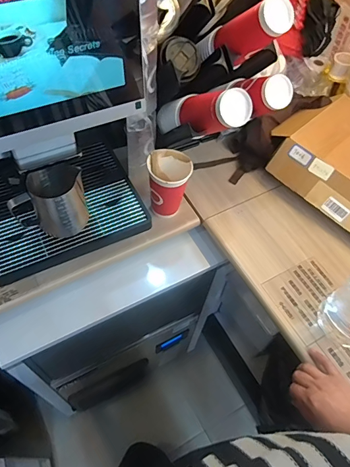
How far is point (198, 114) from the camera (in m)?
0.698
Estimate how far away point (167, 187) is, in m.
0.717
